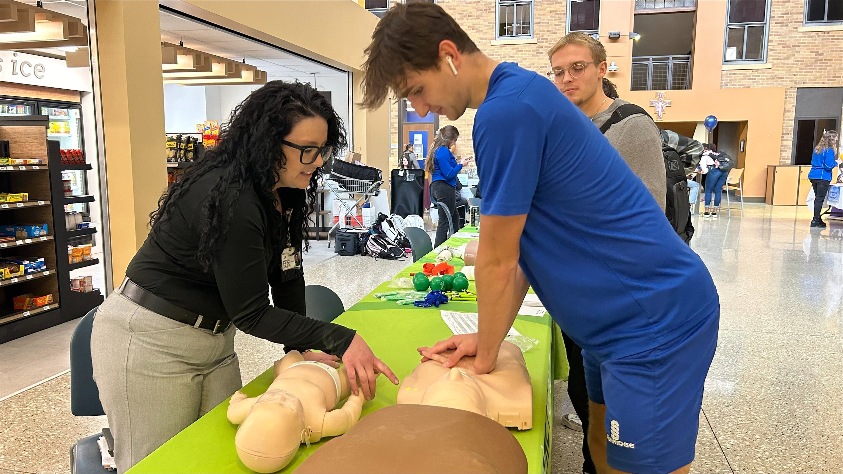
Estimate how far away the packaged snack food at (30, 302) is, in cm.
418.8
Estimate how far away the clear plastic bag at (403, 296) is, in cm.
239.1
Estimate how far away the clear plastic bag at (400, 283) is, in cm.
264.5
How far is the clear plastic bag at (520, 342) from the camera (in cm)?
181.2
